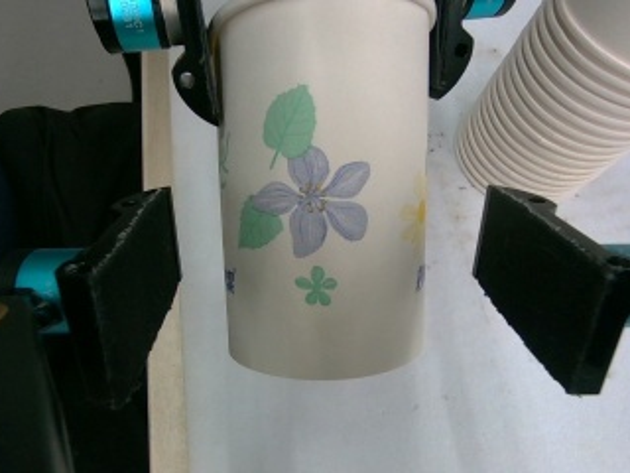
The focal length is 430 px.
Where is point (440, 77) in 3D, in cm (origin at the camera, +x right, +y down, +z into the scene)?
(3.0, -3.9, 10.5)

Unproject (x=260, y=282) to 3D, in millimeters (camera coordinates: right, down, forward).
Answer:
(-12, 10, 95)

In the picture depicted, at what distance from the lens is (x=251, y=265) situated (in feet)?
0.315

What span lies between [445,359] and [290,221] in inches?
5.46

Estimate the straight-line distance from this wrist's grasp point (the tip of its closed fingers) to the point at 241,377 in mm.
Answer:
95

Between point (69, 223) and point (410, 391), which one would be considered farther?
point (69, 223)

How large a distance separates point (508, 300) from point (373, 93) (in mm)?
48

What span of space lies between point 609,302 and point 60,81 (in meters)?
1.149

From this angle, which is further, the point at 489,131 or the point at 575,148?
the point at 489,131

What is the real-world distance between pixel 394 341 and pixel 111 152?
0.317 meters

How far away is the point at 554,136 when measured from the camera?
0.189 metres

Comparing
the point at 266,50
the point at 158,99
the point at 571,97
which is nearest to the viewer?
the point at 266,50

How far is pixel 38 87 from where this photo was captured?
0.936 m

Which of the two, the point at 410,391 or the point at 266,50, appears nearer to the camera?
the point at 266,50

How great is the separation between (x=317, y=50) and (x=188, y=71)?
1.19 inches

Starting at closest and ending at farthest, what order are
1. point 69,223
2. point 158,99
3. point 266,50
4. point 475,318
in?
point 266,50, point 475,318, point 158,99, point 69,223

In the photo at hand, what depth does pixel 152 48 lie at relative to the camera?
0.093 meters

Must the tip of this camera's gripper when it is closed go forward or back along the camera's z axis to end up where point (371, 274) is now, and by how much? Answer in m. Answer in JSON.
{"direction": "back", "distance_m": 0.020}

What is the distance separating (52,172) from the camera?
319 millimetres

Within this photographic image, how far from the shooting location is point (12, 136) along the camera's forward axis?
320 millimetres

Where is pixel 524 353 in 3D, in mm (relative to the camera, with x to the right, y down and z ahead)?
(97, 55, 203)

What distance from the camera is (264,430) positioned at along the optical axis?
0.575 ft

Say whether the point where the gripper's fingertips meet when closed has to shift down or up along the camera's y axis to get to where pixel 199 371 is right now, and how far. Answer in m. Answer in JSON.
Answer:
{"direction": "down", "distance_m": 0.051}

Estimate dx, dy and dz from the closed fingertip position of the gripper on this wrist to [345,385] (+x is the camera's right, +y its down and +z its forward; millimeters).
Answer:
(10, 58, 74)

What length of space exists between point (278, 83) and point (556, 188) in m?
0.184

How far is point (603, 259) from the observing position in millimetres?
66

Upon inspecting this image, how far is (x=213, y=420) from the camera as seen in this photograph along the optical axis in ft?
0.571
